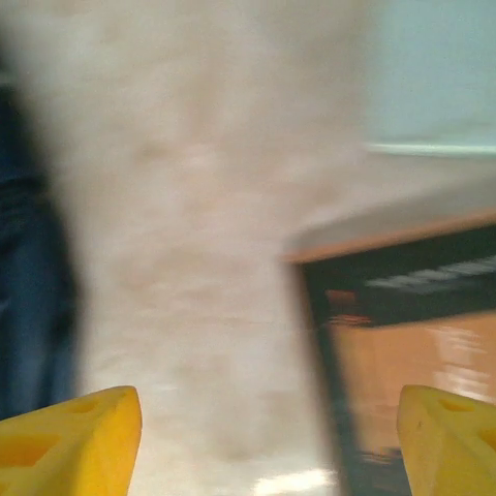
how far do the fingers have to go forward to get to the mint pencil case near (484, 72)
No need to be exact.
10 centimetres
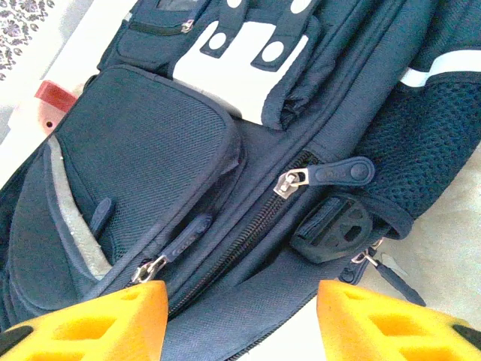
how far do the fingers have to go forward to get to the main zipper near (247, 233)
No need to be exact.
5 centimetres
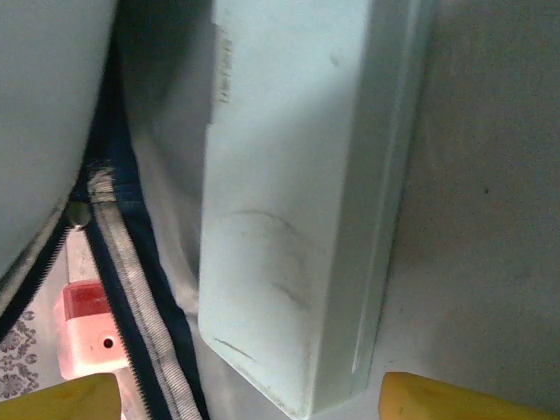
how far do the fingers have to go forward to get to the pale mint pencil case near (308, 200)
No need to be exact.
2 centimetres
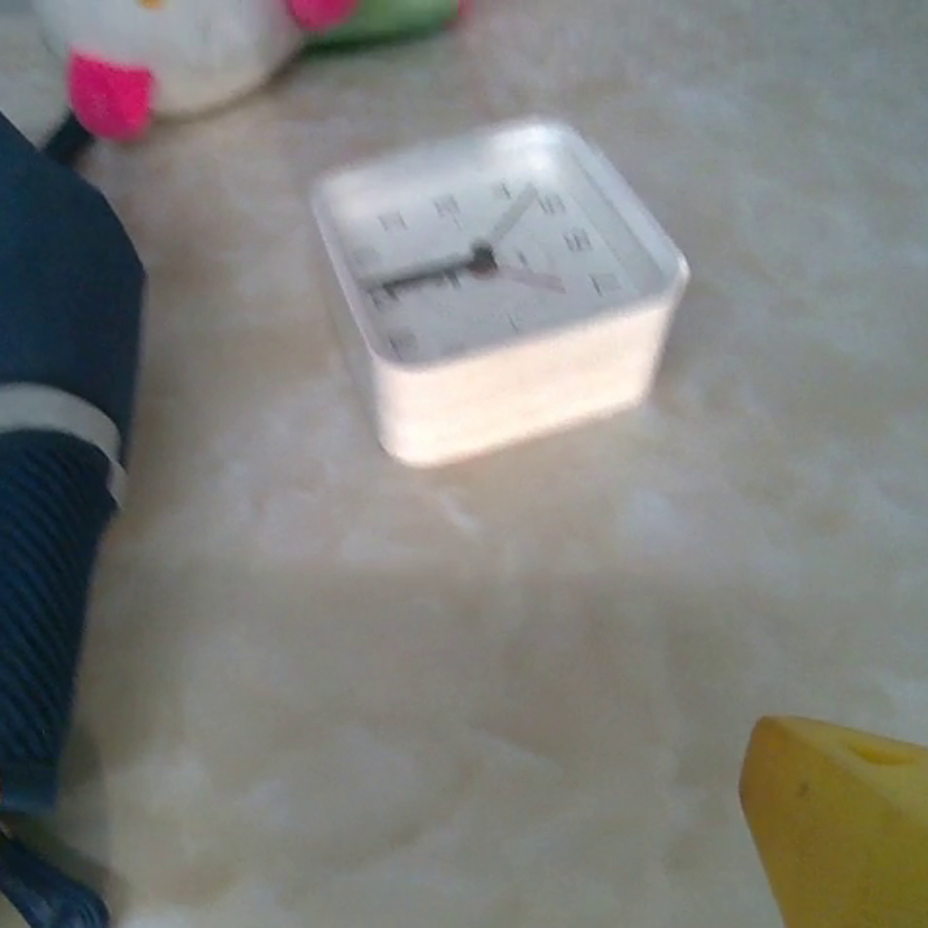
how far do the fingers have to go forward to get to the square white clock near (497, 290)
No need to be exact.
14 centimetres
